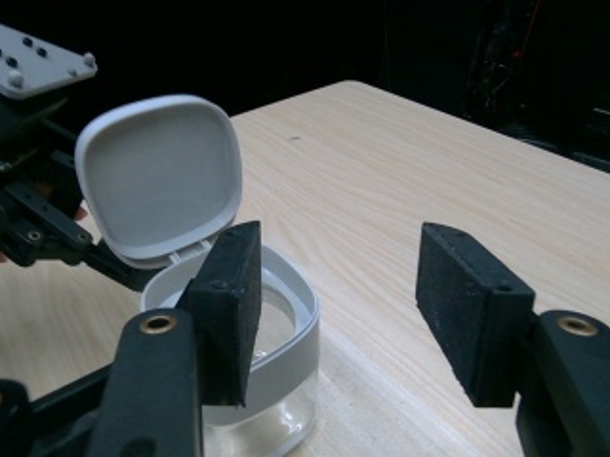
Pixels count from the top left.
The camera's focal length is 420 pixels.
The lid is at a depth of 19.6 cm.
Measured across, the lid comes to 7.6 cm.
